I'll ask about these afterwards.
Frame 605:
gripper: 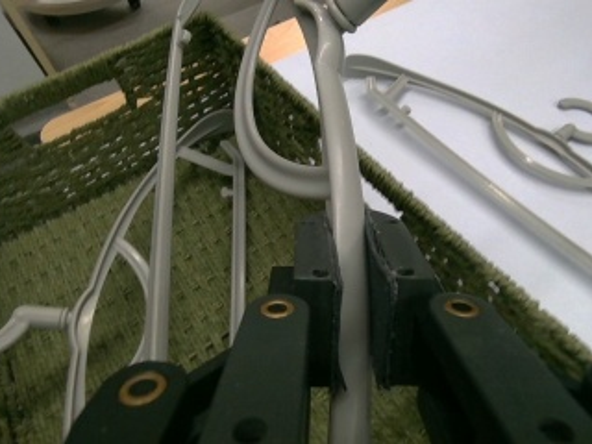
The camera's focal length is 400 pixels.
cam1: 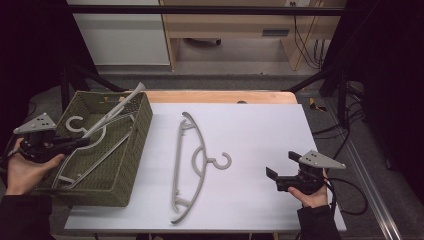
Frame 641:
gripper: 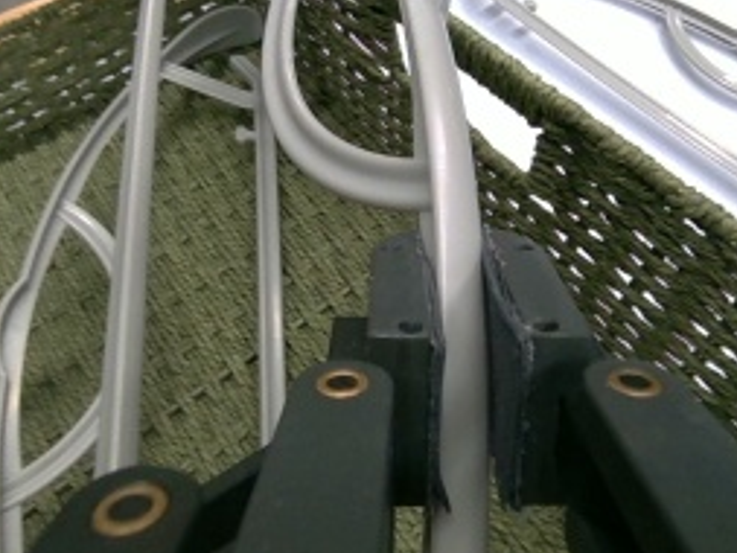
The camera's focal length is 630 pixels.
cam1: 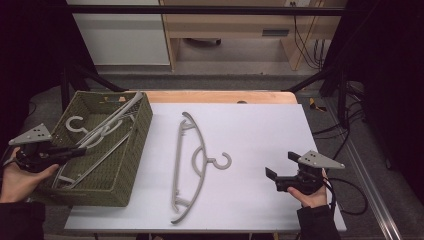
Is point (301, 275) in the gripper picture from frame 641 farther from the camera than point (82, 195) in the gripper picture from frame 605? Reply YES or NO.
NO

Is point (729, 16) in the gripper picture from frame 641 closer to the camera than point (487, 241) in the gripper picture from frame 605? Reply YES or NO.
NO

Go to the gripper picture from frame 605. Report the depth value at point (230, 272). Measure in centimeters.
approx. 31.0 centimetres

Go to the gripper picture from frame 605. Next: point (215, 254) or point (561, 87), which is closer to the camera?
point (215, 254)

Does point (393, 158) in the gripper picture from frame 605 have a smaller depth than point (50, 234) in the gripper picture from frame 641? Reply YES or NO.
NO

